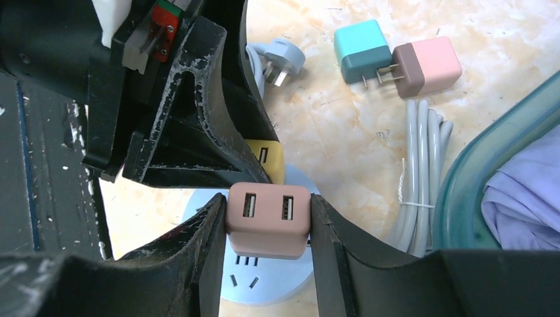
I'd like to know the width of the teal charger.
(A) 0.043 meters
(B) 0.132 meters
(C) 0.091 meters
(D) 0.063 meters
(A)
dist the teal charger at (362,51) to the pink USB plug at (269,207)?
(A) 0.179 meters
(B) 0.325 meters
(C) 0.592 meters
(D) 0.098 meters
(A)
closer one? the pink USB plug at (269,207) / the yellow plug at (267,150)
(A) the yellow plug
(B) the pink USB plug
(B)
